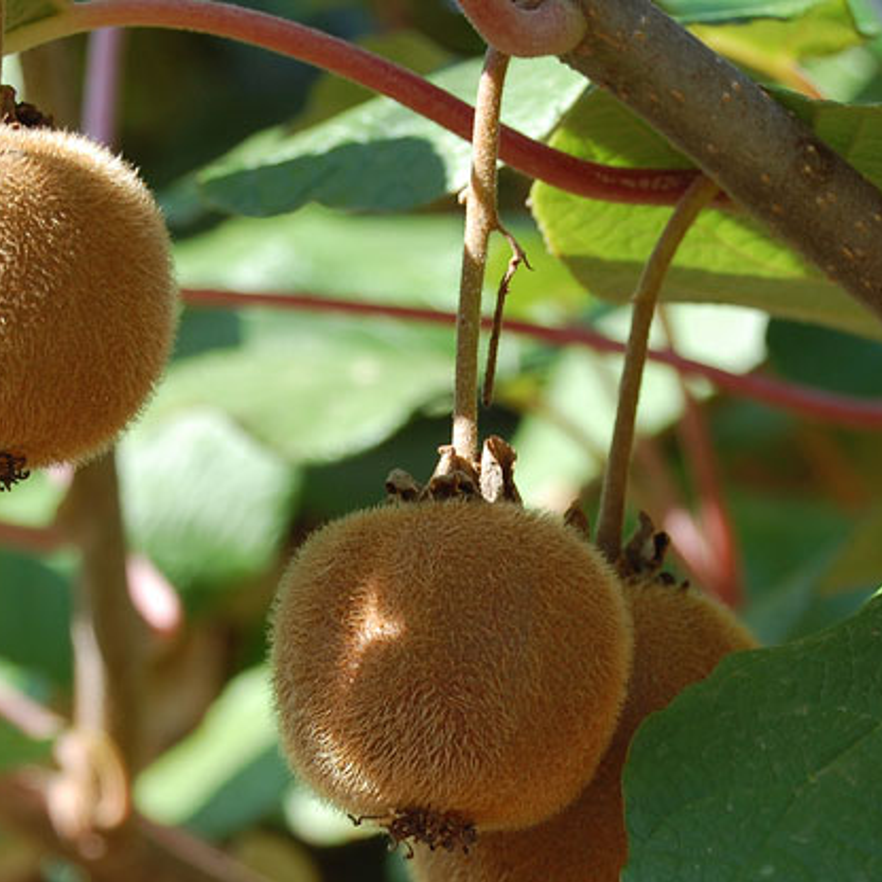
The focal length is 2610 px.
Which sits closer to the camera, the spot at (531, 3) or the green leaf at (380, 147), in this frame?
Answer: The spot at (531, 3).
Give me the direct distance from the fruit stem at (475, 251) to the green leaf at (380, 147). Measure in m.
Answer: About 0.086m.
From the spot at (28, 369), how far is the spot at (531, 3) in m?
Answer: About 0.079m.
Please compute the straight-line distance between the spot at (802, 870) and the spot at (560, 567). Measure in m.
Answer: About 0.049m.
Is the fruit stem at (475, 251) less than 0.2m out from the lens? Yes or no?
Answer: No.
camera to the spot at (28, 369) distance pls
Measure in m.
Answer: About 0.321m.
